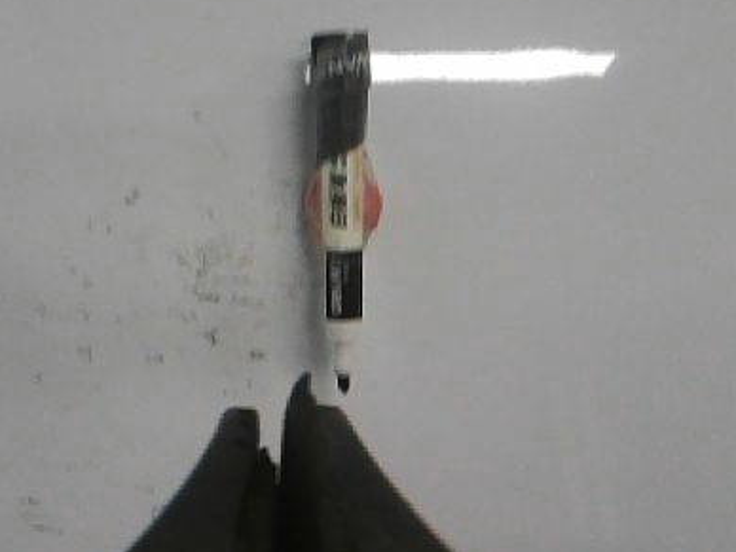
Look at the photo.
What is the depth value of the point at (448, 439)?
Its depth is about 392mm.
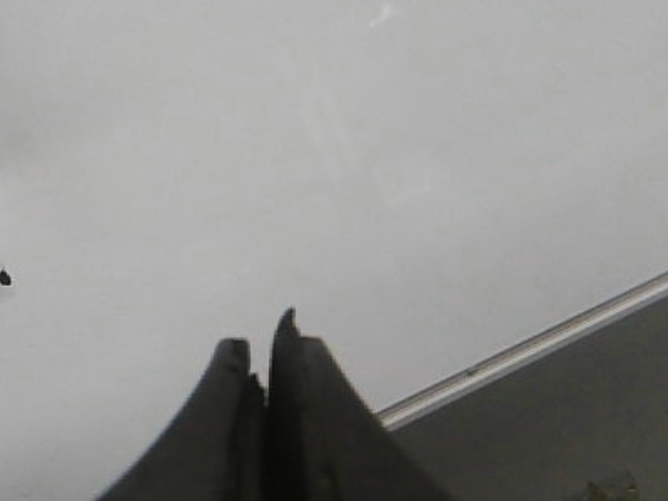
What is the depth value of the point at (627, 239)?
Its depth is about 493mm.
